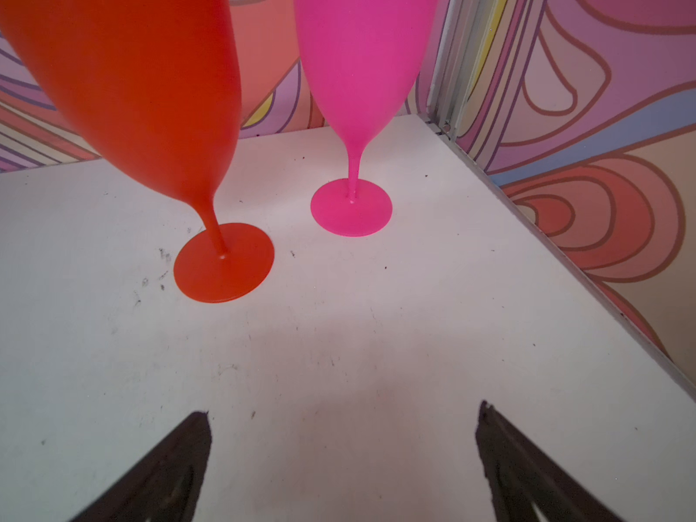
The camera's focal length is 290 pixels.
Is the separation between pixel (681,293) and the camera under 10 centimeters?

Nope

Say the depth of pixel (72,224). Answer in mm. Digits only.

244

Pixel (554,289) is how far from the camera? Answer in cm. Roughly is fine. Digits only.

22

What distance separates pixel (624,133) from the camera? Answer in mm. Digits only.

239

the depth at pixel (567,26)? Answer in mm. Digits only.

265

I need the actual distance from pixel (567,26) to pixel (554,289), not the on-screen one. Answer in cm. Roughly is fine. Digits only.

22

